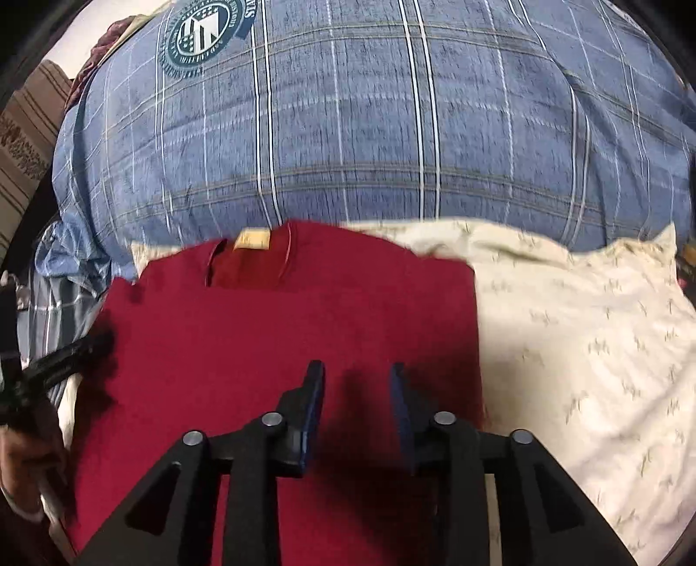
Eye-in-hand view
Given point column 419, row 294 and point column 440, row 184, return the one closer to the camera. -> Point column 419, row 294.
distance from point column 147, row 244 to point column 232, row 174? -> Looks like 16.7 cm.
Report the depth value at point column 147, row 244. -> Maybe 27.5 cm.
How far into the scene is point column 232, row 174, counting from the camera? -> Depth: 23.4 cm.
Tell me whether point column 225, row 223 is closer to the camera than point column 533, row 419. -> No
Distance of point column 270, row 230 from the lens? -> The depth is 25.0 cm.
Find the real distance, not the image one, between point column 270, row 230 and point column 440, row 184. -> Best guess: 16.6 cm.
